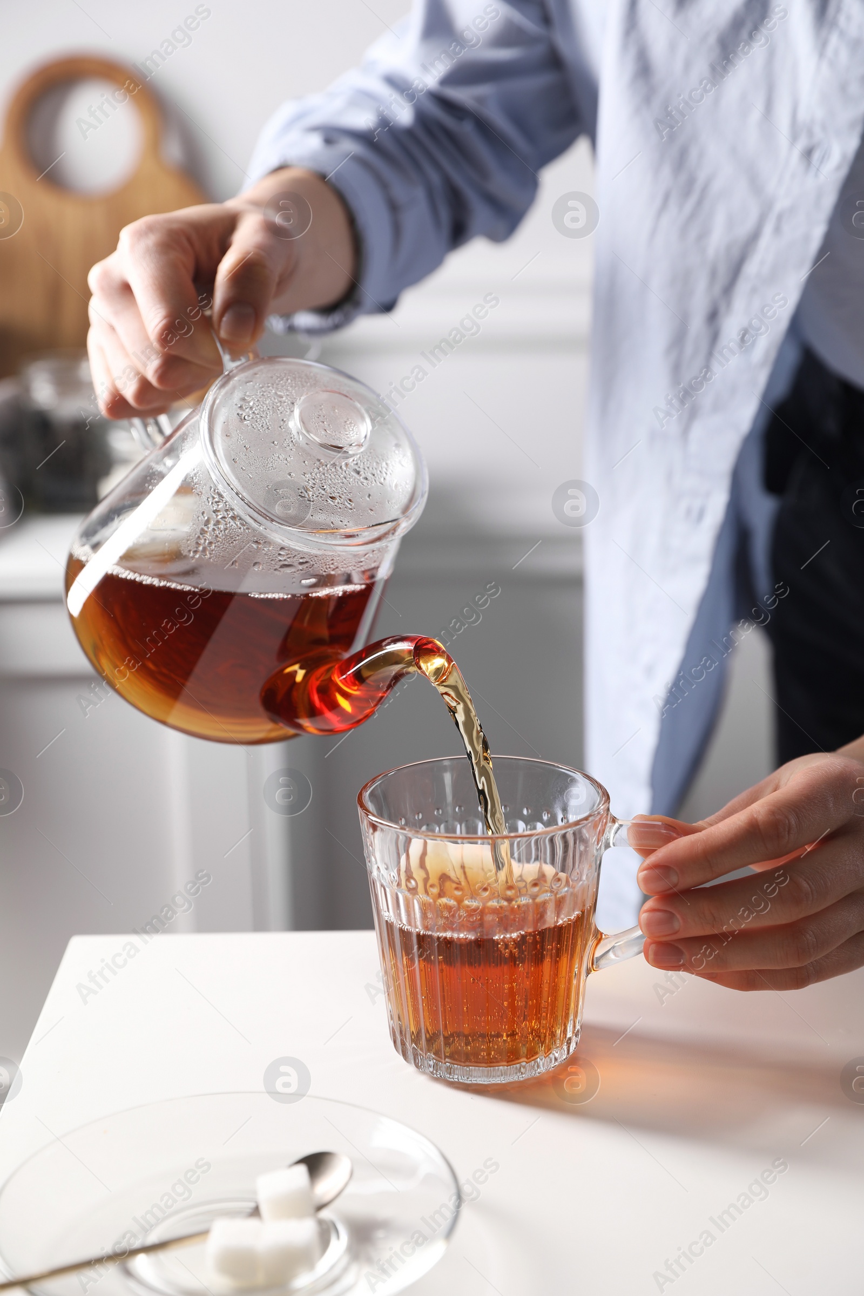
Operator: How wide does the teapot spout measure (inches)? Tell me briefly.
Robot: About 1.0in.
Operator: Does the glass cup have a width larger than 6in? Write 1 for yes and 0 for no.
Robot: 0
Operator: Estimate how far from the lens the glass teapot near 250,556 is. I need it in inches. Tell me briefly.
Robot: Close to 21.4in.
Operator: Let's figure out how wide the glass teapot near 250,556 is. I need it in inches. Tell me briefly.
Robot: 4.8in, roughly.
